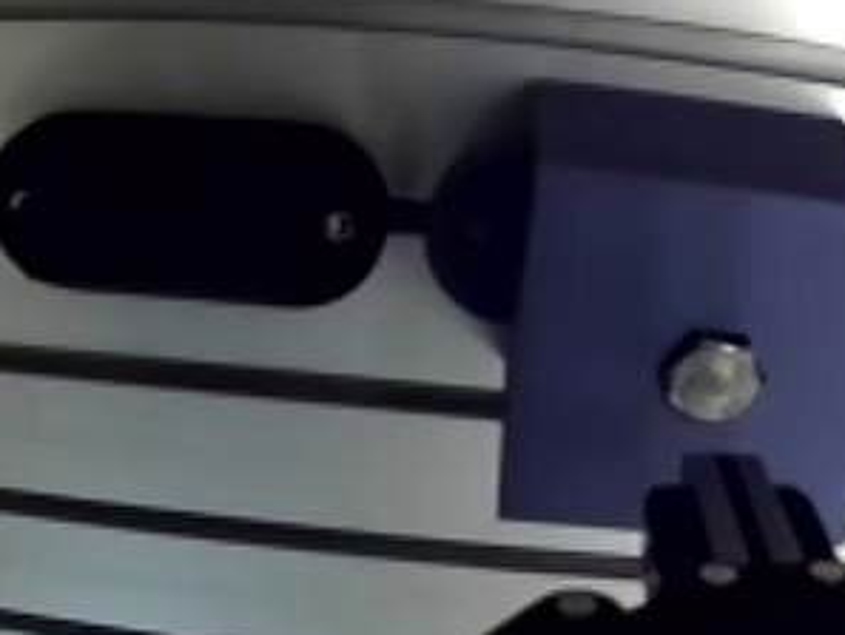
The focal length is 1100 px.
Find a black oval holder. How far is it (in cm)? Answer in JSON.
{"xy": [183, 206], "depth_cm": 24.7}
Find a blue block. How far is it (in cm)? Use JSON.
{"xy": [610, 274], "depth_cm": 19.5}
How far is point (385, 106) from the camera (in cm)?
25.0
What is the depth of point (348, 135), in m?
0.25
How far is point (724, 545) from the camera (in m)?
0.15
